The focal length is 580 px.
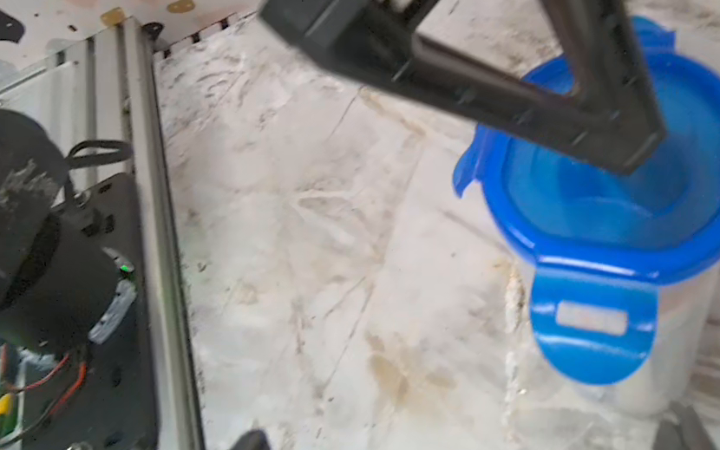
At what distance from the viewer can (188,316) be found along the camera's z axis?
391 mm

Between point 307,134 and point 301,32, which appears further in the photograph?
point 307,134

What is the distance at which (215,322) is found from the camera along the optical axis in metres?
0.38

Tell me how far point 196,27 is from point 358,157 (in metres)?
0.32

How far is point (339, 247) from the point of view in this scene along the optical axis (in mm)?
374

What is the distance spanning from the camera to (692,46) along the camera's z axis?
0.35 m

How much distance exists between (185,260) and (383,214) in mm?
135

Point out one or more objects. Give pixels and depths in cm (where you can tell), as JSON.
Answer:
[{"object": "lid", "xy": [591, 226], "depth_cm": 16.1}, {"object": "tub", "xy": [664, 367]}]

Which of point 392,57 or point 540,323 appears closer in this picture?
point 392,57

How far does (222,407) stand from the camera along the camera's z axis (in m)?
0.35

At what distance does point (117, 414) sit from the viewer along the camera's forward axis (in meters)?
0.36

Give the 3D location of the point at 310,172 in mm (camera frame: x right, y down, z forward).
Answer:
(-31, -36, 416)

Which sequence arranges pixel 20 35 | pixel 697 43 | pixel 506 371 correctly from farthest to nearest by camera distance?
1. pixel 20 35
2. pixel 697 43
3. pixel 506 371

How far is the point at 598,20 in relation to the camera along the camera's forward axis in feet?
0.39

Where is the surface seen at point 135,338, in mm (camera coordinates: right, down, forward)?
(-125, 57, 383)

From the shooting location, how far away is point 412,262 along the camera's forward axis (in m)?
0.35

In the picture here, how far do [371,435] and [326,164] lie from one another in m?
0.17

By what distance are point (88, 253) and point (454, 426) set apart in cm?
23.1
